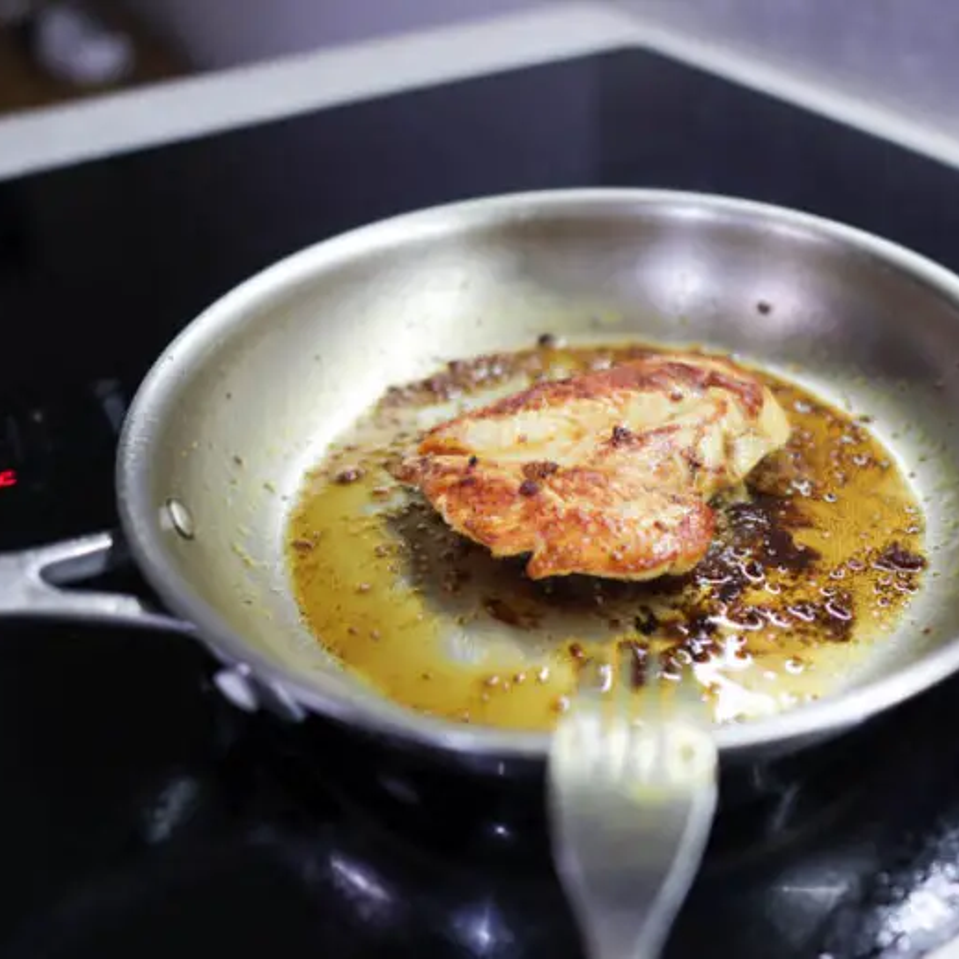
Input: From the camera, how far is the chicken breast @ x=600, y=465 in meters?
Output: 0.58 meters
